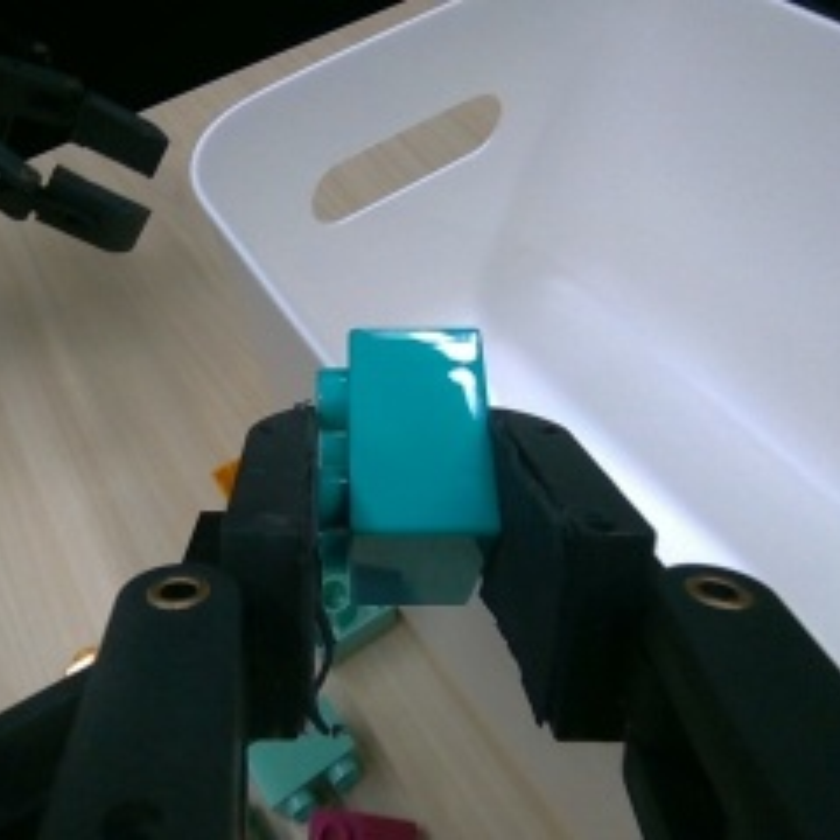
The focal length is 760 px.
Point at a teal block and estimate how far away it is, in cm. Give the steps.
Position in the image: (306, 768)
Endpoints: (260, 795), (347, 736)
Span in the image = √((347 - 260)² + (795 - 736)²) = 105 px
True span ≈ 3.1 cm
Depth = focal length · true span / span in the image = 760 · 3.1 / 105 = 22.4 cm
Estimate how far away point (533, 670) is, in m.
0.080
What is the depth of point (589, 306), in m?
0.345
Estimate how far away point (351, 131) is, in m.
0.252
